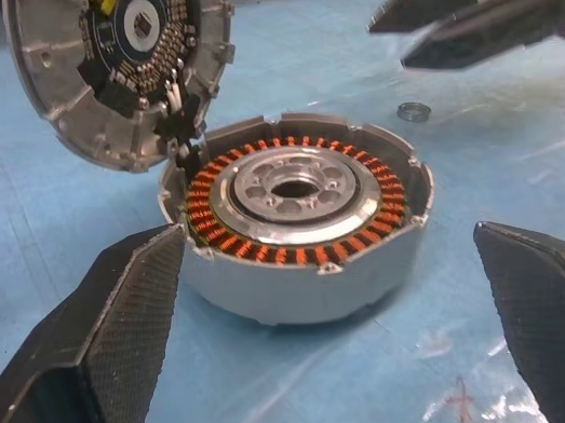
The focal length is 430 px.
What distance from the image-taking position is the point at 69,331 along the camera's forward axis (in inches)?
2.47

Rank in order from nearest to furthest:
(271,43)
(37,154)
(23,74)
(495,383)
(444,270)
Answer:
(23,74), (495,383), (444,270), (37,154), (271,43)

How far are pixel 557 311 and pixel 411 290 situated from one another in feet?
0.280

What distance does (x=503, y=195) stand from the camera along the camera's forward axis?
0.198 m

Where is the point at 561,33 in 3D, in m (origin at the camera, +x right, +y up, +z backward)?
(0.144, 0.092, -0.215)

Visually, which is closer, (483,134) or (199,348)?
(199,348)

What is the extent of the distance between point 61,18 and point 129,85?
0.031 meters

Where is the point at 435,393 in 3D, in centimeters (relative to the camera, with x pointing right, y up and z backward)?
(4.4, -5.2, -12.3)

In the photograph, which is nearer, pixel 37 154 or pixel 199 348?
pixel 199 348

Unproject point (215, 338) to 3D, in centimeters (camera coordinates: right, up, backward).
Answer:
(-2.1, -4.1, -13.8)

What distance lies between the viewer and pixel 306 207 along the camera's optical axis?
0.469 feet

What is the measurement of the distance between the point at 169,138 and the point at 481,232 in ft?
0.353

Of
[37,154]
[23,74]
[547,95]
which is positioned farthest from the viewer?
[547,95]

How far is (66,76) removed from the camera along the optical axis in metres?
0.112

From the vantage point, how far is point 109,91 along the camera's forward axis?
5.05 inches

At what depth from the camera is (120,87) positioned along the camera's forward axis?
0.132 metres

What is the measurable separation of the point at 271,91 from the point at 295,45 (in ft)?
0.355

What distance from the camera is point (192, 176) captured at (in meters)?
0.167

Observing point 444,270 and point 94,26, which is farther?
point 444,270

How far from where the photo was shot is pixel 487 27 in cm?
19.5

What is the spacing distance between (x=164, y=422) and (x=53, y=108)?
0.293 feet

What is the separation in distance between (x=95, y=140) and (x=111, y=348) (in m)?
0.079

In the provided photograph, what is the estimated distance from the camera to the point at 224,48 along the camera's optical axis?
0.163m
